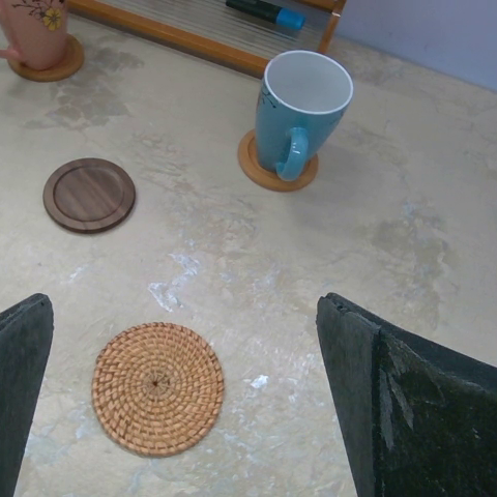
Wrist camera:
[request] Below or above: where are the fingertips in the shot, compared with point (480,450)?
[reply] above
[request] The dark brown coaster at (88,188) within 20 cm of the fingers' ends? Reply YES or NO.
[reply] NO
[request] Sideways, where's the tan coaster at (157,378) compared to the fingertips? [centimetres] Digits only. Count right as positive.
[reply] -2.4
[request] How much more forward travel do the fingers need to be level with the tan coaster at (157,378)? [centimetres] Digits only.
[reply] 6.9
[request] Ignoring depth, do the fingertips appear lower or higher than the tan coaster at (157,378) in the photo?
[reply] higher
